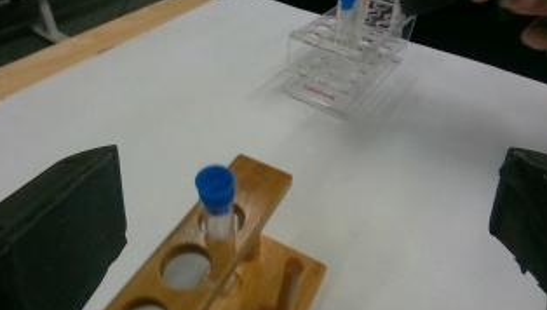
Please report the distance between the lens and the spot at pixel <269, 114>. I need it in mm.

Approx. 392 millimeters.

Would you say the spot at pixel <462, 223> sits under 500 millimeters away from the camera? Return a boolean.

True

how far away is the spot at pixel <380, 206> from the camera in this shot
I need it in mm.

Approx. 312 millimeters.

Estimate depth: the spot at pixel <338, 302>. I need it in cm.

Approx. 25.0 centimeters.

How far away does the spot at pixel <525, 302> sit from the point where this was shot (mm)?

Approx. 256 millimeters.

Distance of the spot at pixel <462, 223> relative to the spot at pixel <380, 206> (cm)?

Approx. 6.5 centimeters.

